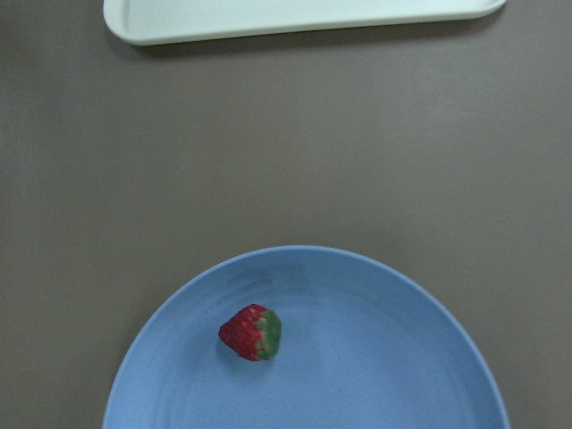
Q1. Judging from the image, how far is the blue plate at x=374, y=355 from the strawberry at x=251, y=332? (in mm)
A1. ~75 millimeters

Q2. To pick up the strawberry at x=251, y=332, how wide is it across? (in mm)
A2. ~33 millimeters

